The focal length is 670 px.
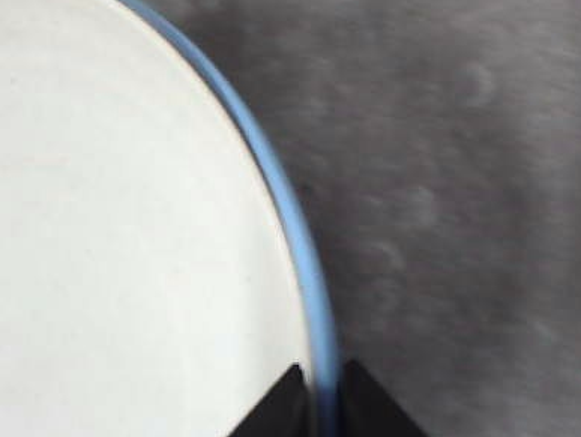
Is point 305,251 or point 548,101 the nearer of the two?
point 305,251

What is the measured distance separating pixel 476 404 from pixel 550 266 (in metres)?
0.044

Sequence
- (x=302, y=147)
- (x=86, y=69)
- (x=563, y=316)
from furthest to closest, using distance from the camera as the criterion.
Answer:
1. (x=302, y=147)
2. (x=563, y=316)
3. (x=86, y=69)

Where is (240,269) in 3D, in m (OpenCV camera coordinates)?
(-0.010, 0.011, 0.143)

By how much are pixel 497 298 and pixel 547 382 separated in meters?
0.026

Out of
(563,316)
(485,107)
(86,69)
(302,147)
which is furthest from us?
(302,147)

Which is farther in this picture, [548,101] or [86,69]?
[548,101]

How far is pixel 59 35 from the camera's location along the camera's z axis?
0.161 meters

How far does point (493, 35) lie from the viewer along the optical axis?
214 millimetres

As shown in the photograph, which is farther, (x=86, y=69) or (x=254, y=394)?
(x=86, y=69)

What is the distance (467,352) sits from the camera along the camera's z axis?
0.193 metres

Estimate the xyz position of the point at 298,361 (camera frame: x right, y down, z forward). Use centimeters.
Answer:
(0.1, 2.6, 12.4)

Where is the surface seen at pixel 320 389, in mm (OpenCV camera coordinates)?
(5, 28, 110)

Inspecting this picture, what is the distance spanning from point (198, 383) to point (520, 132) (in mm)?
122

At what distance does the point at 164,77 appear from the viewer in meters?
0.149

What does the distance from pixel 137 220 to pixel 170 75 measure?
0.033 metres

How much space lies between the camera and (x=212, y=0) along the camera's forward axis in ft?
0.861

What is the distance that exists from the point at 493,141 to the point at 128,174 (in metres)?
0.111

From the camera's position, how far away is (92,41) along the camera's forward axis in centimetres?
15.8

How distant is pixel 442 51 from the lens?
0.219 metres

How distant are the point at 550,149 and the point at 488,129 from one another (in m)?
0.019

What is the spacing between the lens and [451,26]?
0.723 ft

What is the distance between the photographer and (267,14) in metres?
0.251
